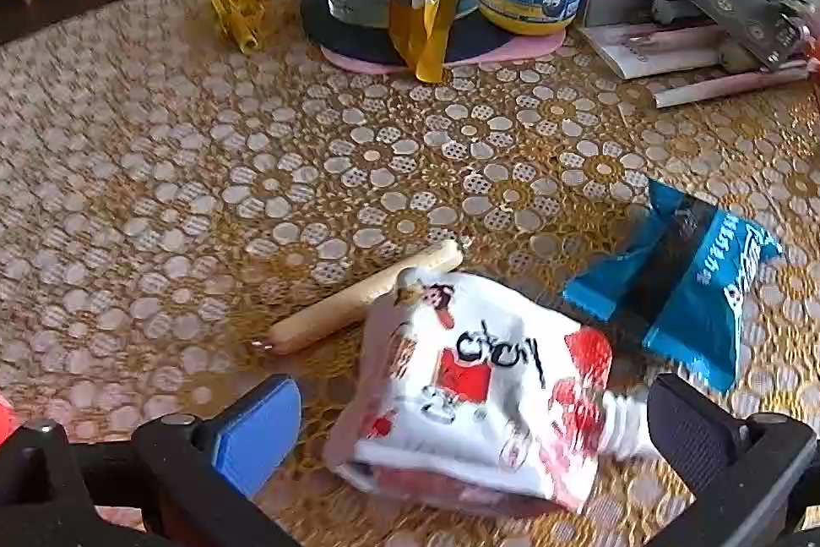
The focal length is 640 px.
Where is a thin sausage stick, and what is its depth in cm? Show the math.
Pixel: (364, 299)
Edges: (264, 350), (462, 247)
Size in pixels = √((462 − 264)² + (350 − 247)²) = 223 px
Physical size ≈ 8.5 cm
Distance = focal length × physical size ÷ size in pixels = 640 × 8.5 ÷ 223 = 24.4 cm
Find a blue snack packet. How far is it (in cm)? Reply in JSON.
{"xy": [685, 278], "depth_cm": 21.5}
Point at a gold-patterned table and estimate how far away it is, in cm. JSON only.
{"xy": [144, 177], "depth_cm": 27.3}
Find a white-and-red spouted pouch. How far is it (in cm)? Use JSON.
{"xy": [482, 396], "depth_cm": 18.2}
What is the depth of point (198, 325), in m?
0.225
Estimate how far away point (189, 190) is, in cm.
26.9
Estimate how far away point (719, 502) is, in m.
0.071
